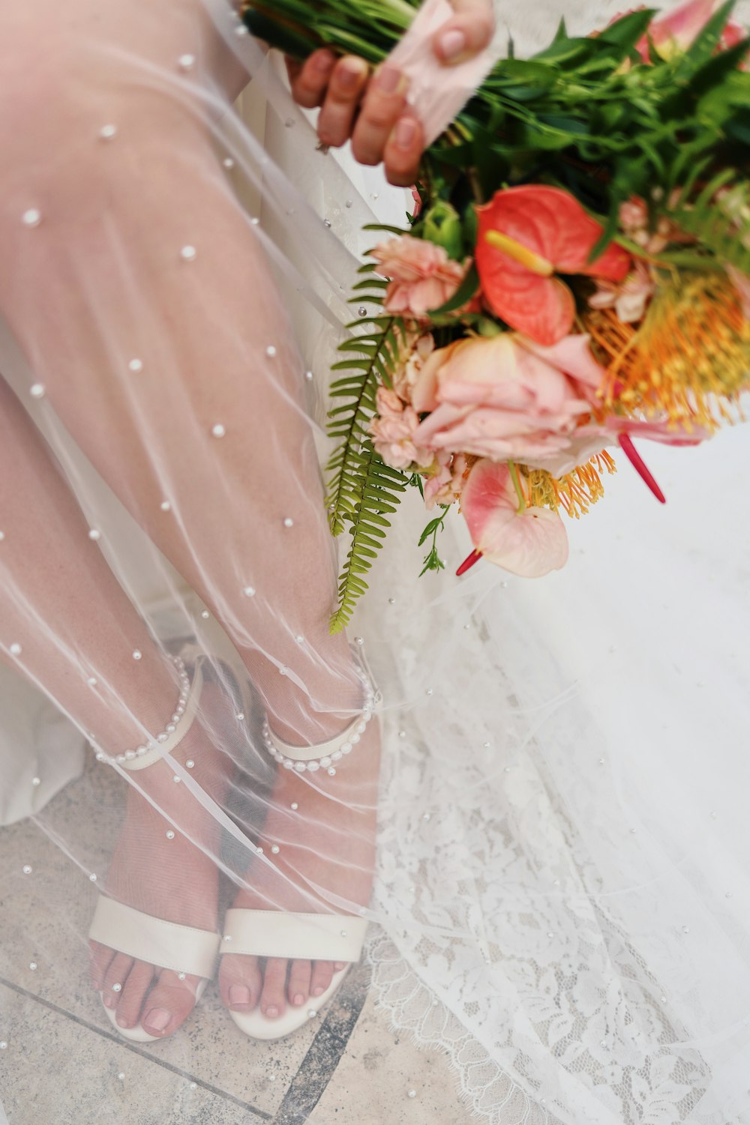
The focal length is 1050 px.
- Could a parallel gripper set to 0.2 metres close around the white ankle strap sandal seen at (139, 924)? (Y/N)
- Y
- How far back from the lens is the fern frond seen at (364, 522)?
- It's 0.509 metres away.
